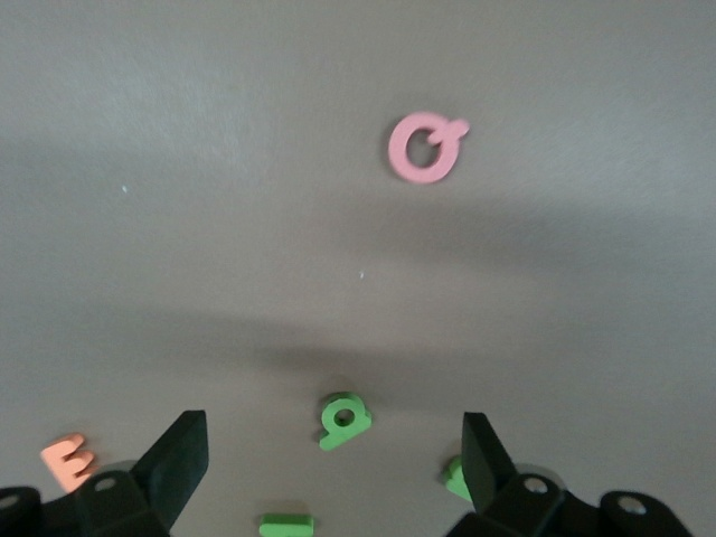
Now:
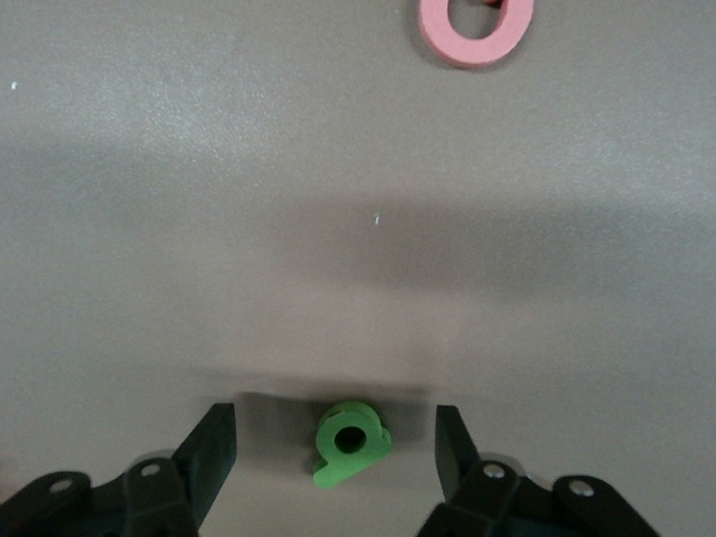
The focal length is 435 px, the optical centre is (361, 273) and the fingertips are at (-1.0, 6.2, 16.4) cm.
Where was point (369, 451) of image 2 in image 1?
[357, 425]
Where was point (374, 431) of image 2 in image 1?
[360, 411]
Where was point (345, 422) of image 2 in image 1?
[341, 406]
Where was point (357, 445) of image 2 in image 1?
[348, 421]
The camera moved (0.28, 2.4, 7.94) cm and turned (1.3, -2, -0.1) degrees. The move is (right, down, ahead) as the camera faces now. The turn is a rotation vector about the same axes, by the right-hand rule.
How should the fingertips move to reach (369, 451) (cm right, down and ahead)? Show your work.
Same point in image 1: (357, 425)
Lens distortion: small
Without the rotation = (357, 425) rotated by (-1.3, 2, 0.1) degrees = (372, 436)
Shift in y = 436 - 451 = -15 px
Pixels from centre = 436 - 273 = 163 px
Depth = (focal length * move down - pixels from centre * move ahead) / shift = (435 * 2.4 - 163 * 7.94) / (-15) = (1044 - 1294.22) / (-15) = -250.22 / (-15) = 16.7 cm
Right of the camera = (x - centre x) * depth / focal length = (369 - 361) * 16.7 / 435 = 0.3 cm
Down from the camera = (y - centre y) * depth / focal length = (451 - 273) * 16.7 / 435 = 6.8 cm
From the fingertips = (right, down, depth) - fingertips = (0.3, 6.8, 16.7) - (-1.0, 6.2, 16.4) = (1.3, 0.6, 0.3) cm
Between the fingers? yes
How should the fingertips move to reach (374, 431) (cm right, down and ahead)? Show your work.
Same point in image 1: (360, 411)
Lens distortion: small
Without the rotation = (360, 411) rotated by (-1.3, 2, 0.1) degrees = (375, 422)
Shift in y = 422 - 431 = -9 px, too small to triangulate
Depth by eye ~ 15.6 cm
Right of the camera = (x - centre x) * depth / focal length = (374 - 361) * 15.6 / 435 = 0.5 cm
Down from the camera = (y - centre y) * depth / focal length = (431 - 273) * 15.6 / 435 = 5.7 cm
From the fingertips = (right, down, depth) - fingertips = (0.5, 5.7, 15.6) - (-1.0, 6.2, 16.4) = (1.5, -0.5, -0.8) cm
Between the fingers? yes
